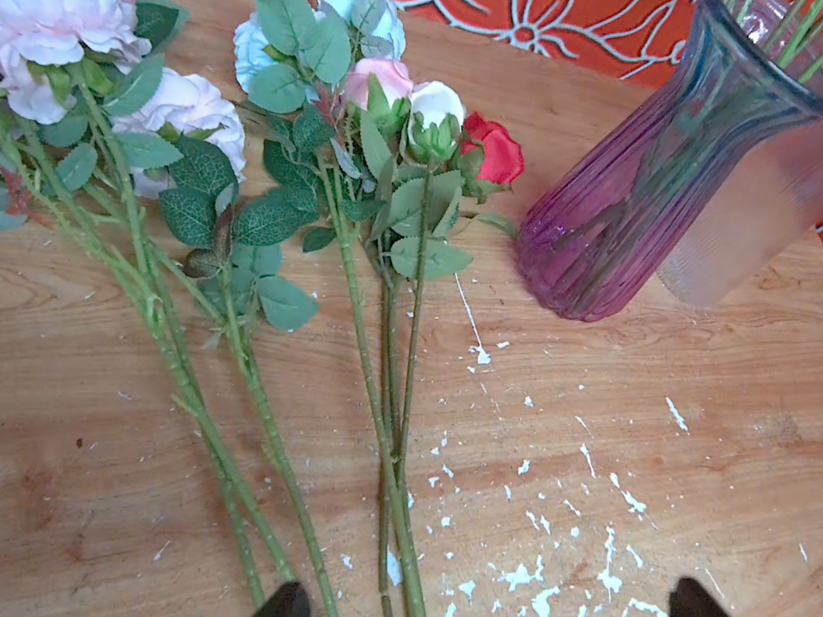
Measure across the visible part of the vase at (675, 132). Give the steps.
Physical size ~ 20.8 cm
Opposite edges: (521, 273), (763, 52)
Size in pixels = sqrt((763 - 521)**2 + (273 - 52)**2) = 328 px
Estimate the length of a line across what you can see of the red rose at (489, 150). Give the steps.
Physical size ~ 5.9 cm
Opposite edges: (464, 121), (514, 179)
Size in pixels = sqrt((514 - 464)**2 + (179 - 121)**2) = 77 px
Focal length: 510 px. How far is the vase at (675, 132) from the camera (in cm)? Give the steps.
Depth = focal length * physical size / size in pixels = 510 * 20.8 / 328 = 32.3 cm
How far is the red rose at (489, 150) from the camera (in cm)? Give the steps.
Depth = focal length * physical size / size in pixels = 510 * 5.9 / 77 = 39.1 cm
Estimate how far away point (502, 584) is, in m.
0.296
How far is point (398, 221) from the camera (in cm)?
36.6
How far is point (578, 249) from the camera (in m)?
0.365
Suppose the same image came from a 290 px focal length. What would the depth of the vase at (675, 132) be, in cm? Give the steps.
Depth = focal length * physical size / size in pixels = 290 * 20.8 / 328 = 18.4 cm
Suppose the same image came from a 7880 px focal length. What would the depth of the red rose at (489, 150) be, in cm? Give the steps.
Depth = focal length * physical size / size in pixels = 7880 * 5.9 / 77 = 603.8 cm
